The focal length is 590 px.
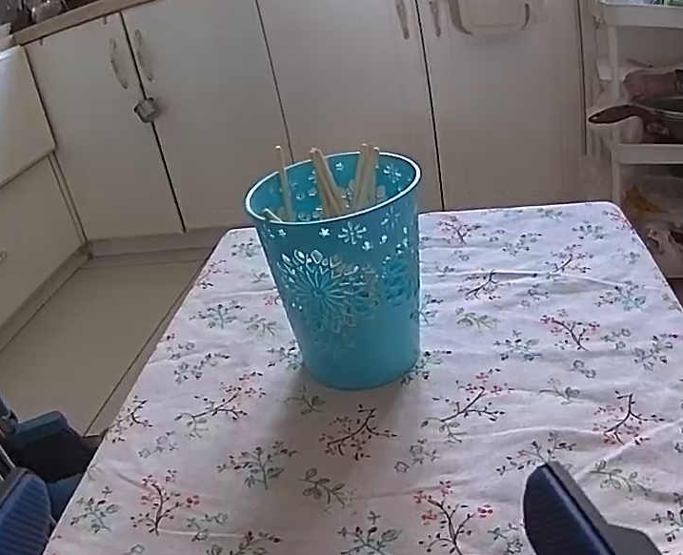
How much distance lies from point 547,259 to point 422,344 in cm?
18.2

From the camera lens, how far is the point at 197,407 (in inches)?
18.62

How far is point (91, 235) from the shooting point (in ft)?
5.674

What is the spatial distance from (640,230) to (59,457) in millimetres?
1209

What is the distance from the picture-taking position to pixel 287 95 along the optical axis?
1.391 metres

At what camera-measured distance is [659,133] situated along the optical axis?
3.369 feet

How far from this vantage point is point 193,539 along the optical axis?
1.153 ft

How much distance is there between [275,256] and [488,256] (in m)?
0.275

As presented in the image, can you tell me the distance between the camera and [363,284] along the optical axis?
41.2cm

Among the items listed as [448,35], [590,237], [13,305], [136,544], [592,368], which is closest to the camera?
[136,544]

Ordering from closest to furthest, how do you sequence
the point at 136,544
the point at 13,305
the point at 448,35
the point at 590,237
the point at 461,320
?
1. the point at 136,544
2. the point at 461,320
3. the point at 590,237
4. the point at 448,35
5. the point at 13,305

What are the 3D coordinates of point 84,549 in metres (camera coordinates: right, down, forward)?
(-0.176, 0.188, 0.345)

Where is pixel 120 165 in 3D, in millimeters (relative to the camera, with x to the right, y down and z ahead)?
(-627, -328, 1577)

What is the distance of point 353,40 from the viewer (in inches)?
50.71

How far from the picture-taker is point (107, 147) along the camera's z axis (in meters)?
1.546

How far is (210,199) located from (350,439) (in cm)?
127.5

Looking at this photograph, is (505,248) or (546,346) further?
(505,248)

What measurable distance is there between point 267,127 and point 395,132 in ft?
1.065

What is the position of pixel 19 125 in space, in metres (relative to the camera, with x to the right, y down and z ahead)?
(-0.880, -0.435, 1.410)

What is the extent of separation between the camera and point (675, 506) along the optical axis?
304 millimetres

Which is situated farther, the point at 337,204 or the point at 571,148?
the point at 571,148

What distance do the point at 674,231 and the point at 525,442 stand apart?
38.60 inches

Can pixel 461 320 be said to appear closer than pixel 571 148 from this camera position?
Yes
